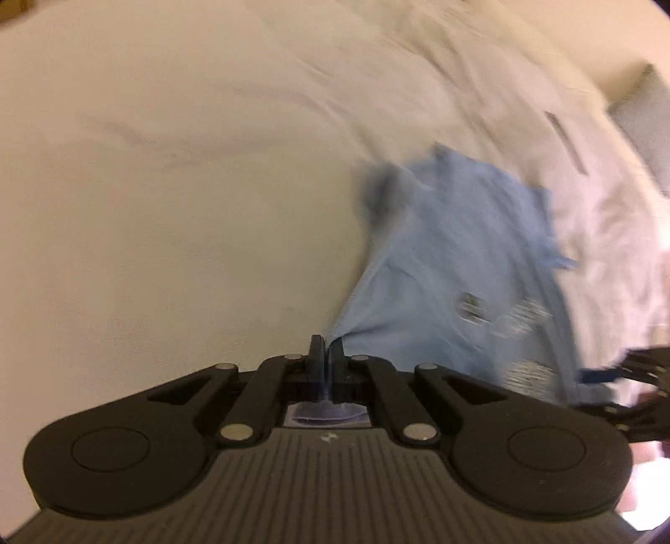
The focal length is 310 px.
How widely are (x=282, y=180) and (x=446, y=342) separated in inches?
8.73

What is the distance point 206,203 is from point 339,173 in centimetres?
14.1

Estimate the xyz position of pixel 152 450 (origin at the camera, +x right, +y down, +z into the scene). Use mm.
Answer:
(-36, 36, 47)

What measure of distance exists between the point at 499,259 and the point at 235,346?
0.325 m

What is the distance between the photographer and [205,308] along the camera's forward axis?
21.4cm

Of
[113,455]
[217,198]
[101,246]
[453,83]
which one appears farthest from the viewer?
[453,83]

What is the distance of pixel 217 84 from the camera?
1.019 feet

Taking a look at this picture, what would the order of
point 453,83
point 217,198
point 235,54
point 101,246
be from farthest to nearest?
point 453,83 → point 235,54 → point 217,198 → point 101,246

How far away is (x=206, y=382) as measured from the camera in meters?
0.082

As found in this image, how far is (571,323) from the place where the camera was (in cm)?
33.1

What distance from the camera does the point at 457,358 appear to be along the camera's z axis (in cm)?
27.5

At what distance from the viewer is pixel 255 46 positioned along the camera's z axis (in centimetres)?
37.3

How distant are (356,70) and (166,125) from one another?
0.313 m

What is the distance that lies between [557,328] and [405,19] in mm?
755

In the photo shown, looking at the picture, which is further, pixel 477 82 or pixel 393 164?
pixel 477 82

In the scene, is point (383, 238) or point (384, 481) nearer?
point (384, 481)

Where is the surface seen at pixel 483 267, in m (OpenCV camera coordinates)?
(0.182, -0.006, 0.340)

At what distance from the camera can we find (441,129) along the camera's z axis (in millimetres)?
429

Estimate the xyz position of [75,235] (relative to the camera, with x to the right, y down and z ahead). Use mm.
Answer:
(-214, -30, 192)

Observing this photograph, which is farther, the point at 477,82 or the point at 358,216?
the point at 477,82

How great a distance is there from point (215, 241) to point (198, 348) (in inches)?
3.46

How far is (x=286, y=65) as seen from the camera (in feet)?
1.215

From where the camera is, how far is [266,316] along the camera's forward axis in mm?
229
